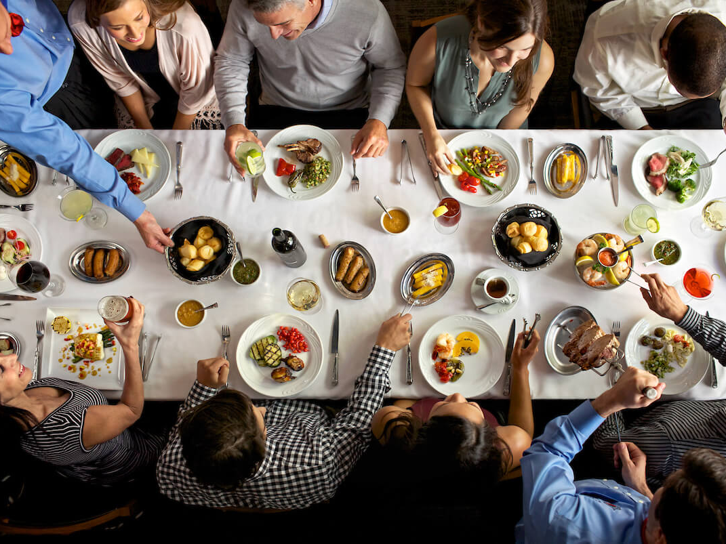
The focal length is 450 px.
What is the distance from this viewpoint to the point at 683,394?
1924 millimetres

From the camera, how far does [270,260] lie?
6.75ft

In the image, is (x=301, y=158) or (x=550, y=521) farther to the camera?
(x=301, y=158)

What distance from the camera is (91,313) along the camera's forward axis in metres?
2.00

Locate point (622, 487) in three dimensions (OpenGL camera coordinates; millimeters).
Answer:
(1117, -927, -1931)

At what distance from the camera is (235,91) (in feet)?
7.71

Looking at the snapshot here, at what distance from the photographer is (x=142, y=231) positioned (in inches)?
79.1

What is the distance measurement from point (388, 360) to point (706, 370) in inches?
52.9

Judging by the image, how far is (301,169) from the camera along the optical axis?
7.05 ft

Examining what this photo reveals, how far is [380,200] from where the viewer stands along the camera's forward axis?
213 centimetres

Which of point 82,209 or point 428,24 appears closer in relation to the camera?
point 82,209

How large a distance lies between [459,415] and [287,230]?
1.07 metres

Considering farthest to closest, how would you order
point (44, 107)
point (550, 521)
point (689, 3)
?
point (44, 107) > point (689, 3) > point (550, 521)

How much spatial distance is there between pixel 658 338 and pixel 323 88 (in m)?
2.08

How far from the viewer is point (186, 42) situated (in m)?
2.26

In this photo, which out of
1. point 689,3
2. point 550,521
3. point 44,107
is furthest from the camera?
point 44,107

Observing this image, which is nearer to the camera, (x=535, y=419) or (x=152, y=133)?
(x=152, y=133)

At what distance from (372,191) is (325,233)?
0.99 ft

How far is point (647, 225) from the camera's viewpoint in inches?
77.9

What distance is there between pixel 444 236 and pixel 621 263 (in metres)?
0.76

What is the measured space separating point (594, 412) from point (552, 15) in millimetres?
3225

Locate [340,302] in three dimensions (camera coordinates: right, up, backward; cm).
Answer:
(-10, -14, -203)

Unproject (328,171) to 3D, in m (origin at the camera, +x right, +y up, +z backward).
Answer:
(-0.16, 0.47, -2.15)
